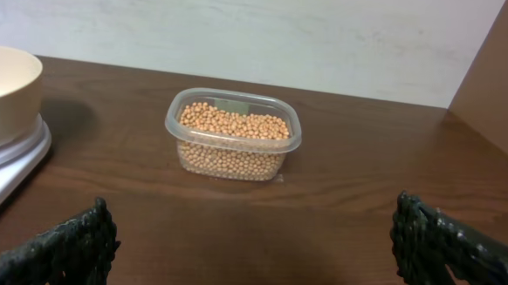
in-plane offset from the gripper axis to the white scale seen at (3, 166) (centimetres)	left: 24.5, down: 8.1
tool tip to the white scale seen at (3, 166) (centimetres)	30.5
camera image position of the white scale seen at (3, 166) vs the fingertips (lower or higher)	higher
